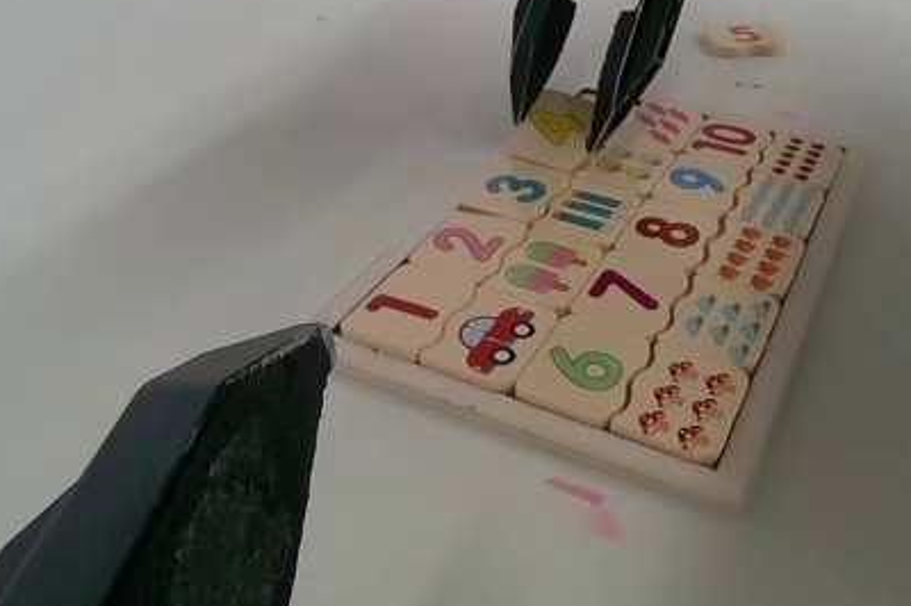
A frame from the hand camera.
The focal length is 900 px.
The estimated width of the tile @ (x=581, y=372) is 0.03 m.
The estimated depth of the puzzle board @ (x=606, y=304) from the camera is 0.27 m.
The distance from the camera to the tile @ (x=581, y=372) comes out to 0.24 m.
